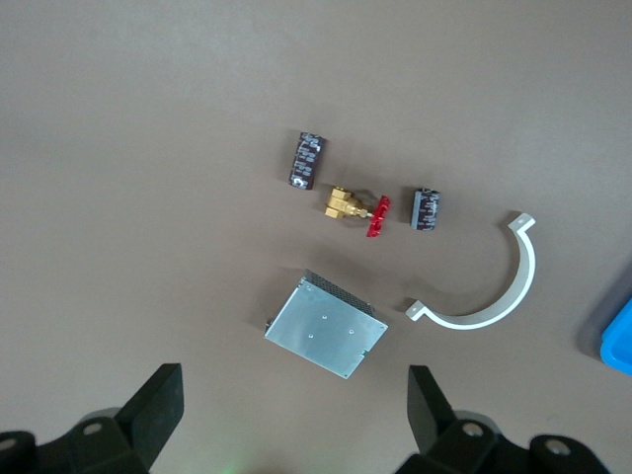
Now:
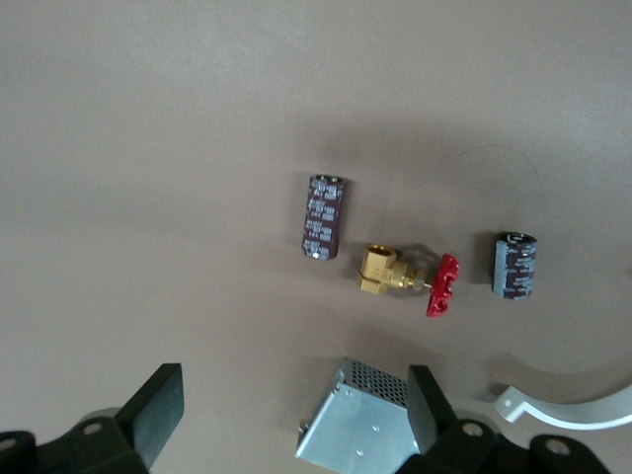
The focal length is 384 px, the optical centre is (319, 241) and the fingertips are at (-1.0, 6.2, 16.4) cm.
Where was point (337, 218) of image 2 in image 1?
[316, 162]
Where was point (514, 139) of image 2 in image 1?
[433, 127]
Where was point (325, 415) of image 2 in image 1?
[289, 304]
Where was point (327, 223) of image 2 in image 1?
[309, 164]
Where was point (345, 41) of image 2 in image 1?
[334, 47]
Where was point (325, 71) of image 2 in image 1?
[319, 64]
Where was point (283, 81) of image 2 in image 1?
[290, 66]
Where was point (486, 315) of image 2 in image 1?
[404, 244]
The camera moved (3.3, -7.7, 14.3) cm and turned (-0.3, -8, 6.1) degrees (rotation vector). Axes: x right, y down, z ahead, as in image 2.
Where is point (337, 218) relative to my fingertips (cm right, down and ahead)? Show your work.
Match in image 1: (316, 162)
Lens distortion: small
Corrected for the turn = (316, 162) rotated by (0.3, 8, -6.1) degrees = (361, 157)
Disparity in y = 157 - 218 = -61 px
Pixels from centre = 157 - 241 = -84 px
Depth = (focal length · move down - pixels from centre · move ahead) / disparity = (384 · (-7.7) - (-84) · 14.3) / (-61) = (-2956.8 - (-1201.2)) / (-61) = -1755.6 / (-61) = 28.8 cm
Right of the camera = (x - centre x) · depth / focal length = (337 - 319) · 28.8 / 384 = 1.3 cm
Down from the camera = (y - centre y) · depth / focal length = (218 - 241) · 28.8 / 384 = -1.7 cm
Offset = (right, down, depth) - fingertips = (1.3, -1.7, 28.8) - (-1.0, 6.2, 16.4) = (2.3, -7.9, 12.4) cm
Between the fingers? no
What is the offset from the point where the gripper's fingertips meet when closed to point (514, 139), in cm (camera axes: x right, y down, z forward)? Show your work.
Match in image 1: (433, 127)
Lens distortion: small
Corrected for the turn = (433, 127) rotated by (0.3, 8, -6.1) degrees = (481, 104)
Disparity in y = 104 - 139 = -35 px
Pixels from centre = 104 - 241 = -137 px
Depth = (focal length · move down - pixels from centre · move ahead) / disparity = (384 · (-7.7) - (-137) · 14.3) / (-35) = (-2956.8 - (-1959.1)) / (-35) = -997.7 / (-35) = 28.5 cm
Right of the camera ≈ 14.6 cm
Down from the camera ≈ -7.6 cm
Offset = (right, down, depth) - fingertips = (14.6, -7.6, 28.5) - (-1.0, 6.2, 16.4) = (15.6, -13.8, 12.1) cm
Between the fingers? no
